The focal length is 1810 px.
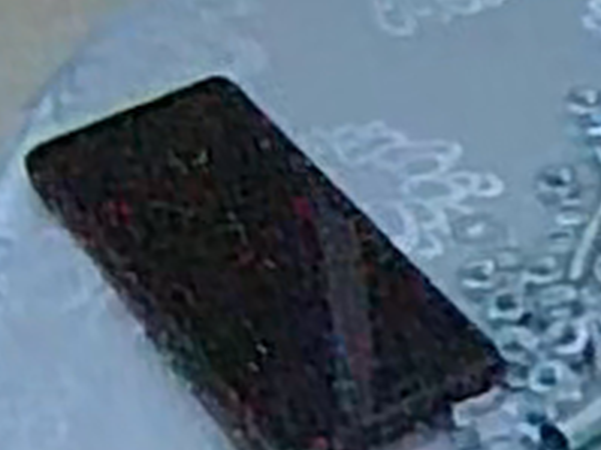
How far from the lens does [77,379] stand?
53.0 cm

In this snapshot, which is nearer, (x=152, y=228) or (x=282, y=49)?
(x=152, y=228)

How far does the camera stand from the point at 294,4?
0.659 metres

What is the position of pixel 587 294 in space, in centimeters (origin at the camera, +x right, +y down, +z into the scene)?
(8.6, 2.1, 53.8)

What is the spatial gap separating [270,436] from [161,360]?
0.044 meters

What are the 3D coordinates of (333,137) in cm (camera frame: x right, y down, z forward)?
(1.1, -2.8, 58.8)

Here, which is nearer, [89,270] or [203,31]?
[89,270]

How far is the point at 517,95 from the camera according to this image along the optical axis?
1.987 feet

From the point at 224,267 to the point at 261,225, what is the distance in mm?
19

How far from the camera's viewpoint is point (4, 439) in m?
0.515

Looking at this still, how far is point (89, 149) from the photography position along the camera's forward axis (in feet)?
1.911

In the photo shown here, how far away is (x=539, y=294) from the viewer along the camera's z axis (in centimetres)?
54.0

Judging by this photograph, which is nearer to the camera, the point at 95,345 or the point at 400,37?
the point at 95,345

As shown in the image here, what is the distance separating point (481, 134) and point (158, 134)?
0.343 ft

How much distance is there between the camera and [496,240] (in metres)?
0.562

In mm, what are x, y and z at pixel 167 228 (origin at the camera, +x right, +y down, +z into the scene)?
(-40, 1, 564)

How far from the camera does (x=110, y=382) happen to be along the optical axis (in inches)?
20.76

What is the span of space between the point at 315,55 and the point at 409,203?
0.088m

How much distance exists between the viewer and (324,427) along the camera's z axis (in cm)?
51.1

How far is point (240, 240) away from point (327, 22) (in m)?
0.122
